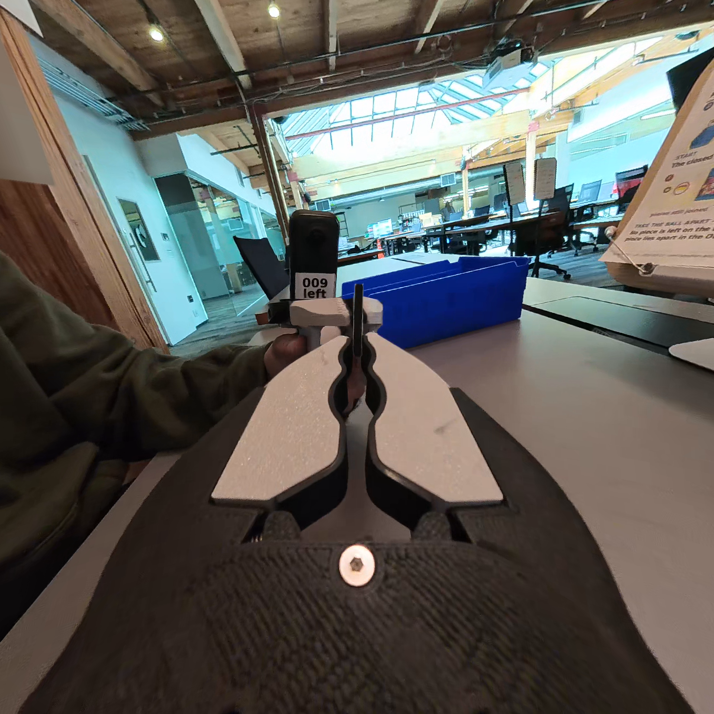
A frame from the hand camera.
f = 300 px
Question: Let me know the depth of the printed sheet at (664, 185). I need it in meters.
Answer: I'd estimate 0.292 m.

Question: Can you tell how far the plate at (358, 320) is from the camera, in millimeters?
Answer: It's roughly 131 mm from the lens.

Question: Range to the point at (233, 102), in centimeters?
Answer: About 433.5 cm.

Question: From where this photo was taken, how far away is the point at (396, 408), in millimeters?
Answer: About 87 mm from the camera.

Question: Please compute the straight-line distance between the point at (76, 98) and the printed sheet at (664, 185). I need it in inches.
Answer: Looks like 207.2 in.

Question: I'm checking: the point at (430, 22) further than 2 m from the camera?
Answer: yes

